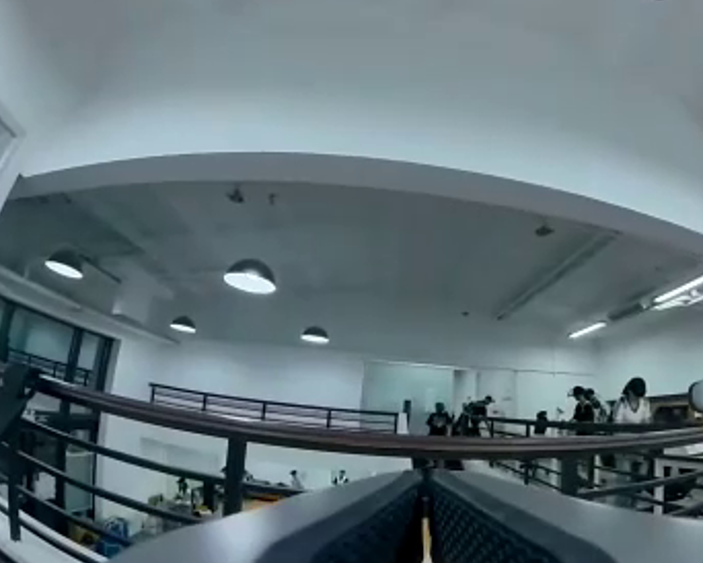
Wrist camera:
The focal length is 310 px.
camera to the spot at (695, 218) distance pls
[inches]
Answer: 45.5
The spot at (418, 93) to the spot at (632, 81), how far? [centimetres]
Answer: 183.3
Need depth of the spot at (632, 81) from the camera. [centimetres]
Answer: 160.8
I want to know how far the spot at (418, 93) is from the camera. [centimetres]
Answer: 155.4
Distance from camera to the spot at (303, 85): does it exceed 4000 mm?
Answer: No
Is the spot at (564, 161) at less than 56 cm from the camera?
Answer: No
